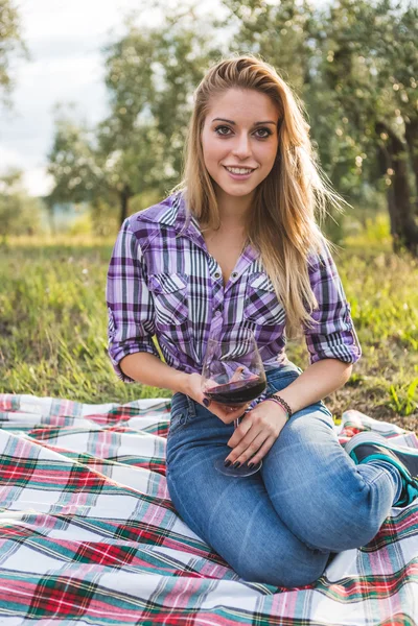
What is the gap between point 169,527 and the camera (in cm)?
271

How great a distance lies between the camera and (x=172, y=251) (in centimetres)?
281

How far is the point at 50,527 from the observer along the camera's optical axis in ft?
8.68

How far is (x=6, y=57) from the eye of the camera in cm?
1234

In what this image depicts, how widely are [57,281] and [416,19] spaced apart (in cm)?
460

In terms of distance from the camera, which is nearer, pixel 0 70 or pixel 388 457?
pixel 388 457

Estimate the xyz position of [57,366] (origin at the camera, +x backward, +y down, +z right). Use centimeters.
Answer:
(-496, 39, -110)

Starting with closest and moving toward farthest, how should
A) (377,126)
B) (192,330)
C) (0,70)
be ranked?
(192,330), (377,126), (0,70)

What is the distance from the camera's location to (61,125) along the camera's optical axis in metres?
36.2

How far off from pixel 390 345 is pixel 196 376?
286cm

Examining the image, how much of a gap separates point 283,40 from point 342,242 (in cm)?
369

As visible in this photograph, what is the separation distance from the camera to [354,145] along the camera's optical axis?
806 centimetres

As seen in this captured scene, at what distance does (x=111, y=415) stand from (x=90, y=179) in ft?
101

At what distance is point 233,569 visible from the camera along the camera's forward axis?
2422mm

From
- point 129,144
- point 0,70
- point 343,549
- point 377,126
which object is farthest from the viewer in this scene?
point 129,144

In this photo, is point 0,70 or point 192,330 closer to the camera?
point 192,330

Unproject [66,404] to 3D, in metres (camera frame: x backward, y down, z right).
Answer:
(-4.06, 0.55, -0.85)

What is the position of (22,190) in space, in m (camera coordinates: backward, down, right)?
(-49.28, -8.92, -13.55)

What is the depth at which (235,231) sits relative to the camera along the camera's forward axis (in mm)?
2959

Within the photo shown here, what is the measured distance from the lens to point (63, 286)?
6.28 meters

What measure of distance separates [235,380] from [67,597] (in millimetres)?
879

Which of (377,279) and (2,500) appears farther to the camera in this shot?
(377,279)

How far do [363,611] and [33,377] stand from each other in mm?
2946
